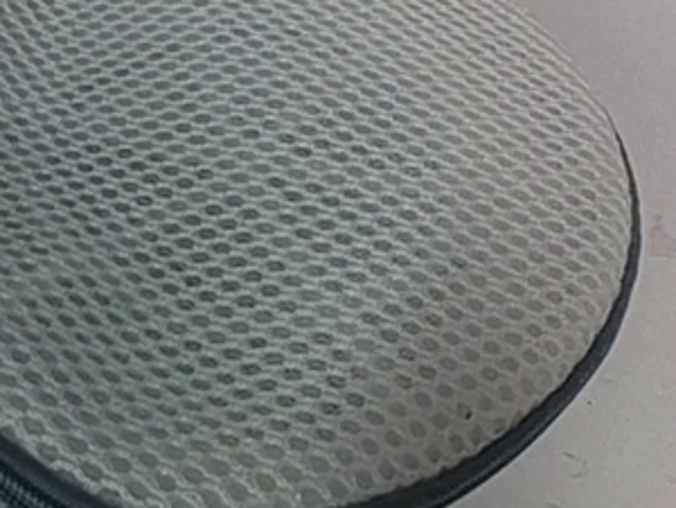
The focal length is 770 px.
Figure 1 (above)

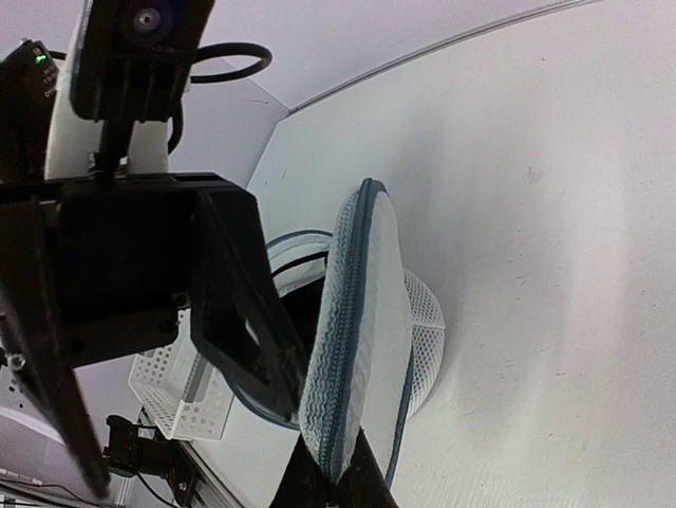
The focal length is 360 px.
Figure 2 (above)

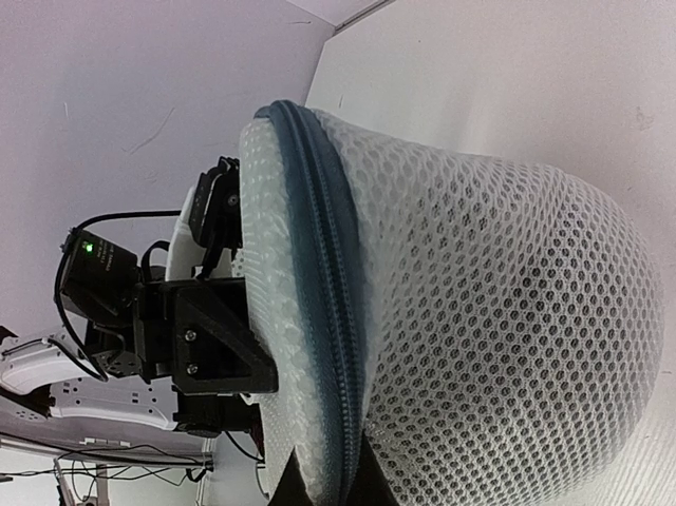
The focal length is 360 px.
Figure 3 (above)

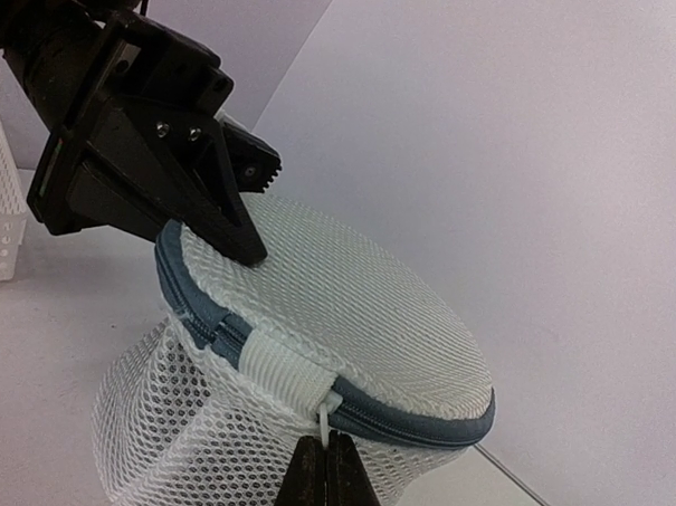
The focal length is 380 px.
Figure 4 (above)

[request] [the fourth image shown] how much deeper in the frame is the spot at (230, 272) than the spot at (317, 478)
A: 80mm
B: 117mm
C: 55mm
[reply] C
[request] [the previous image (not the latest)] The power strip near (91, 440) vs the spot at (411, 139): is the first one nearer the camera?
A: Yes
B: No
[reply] B
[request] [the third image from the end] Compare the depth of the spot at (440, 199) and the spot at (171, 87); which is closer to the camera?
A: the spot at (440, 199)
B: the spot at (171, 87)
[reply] B
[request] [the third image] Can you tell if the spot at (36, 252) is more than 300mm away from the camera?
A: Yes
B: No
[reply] A
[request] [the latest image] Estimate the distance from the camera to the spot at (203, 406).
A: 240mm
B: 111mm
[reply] B
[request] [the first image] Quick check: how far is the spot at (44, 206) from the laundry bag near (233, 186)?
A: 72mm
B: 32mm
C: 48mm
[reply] B
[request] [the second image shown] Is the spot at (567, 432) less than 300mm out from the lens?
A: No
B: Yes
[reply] B
